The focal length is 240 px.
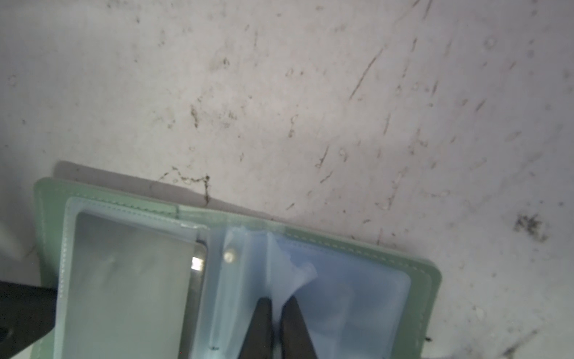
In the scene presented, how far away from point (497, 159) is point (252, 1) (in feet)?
0.351

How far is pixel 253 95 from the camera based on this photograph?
0.093 meters

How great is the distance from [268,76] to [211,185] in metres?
0.046

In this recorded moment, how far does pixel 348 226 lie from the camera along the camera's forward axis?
99 millimetres

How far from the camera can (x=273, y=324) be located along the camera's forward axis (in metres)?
0.094

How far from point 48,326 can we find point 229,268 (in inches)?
3.09

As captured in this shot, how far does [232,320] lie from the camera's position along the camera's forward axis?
0.339 ft

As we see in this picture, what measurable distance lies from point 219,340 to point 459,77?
0.446 feet

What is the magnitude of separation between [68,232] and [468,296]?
0.163 m

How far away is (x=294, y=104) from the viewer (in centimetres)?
9.4

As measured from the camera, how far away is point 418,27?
90 millimetres

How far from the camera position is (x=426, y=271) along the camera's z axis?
9.9 centimetres

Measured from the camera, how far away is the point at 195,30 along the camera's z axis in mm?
90

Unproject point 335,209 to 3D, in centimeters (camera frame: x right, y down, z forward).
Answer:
(1.9, 1.1, 9.8)

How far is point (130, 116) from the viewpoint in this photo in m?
0.095

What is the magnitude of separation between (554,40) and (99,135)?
0.174 metres

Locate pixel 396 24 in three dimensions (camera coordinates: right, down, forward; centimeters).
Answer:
(4.0, -5.3, 9.0)

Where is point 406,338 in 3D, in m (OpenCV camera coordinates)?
(0.047, 0.058, 0.101)
